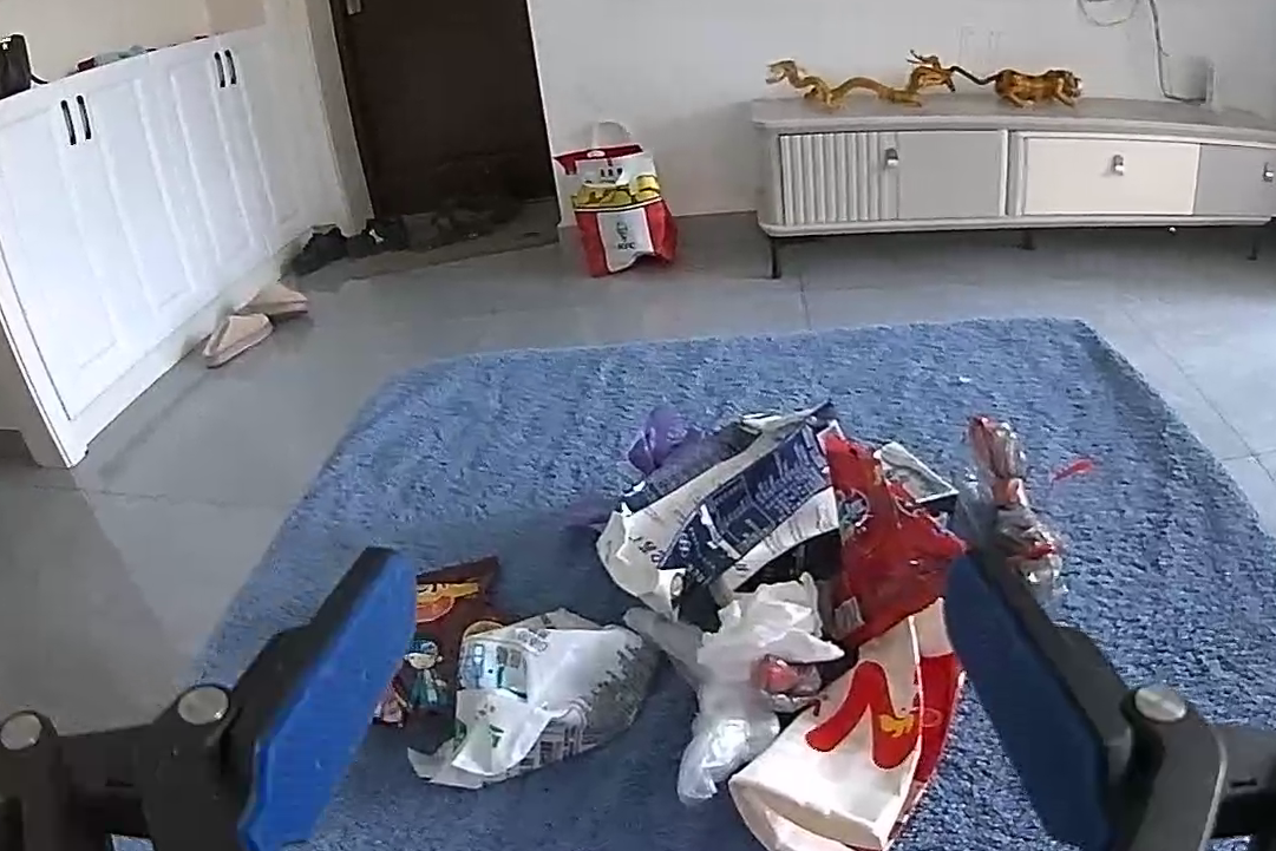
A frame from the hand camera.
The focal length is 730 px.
- the depth at the red-and-white bag at x=615, y=192 (centimetres)?
- Approximately 184.5cm
- the depth at the blue rug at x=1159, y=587 (centimetres)?
- Approximately 29.7cm
- How much is the width of the red-and-white bag at x=615, y=192 (centimetres)?
- Approximately 24.6cm
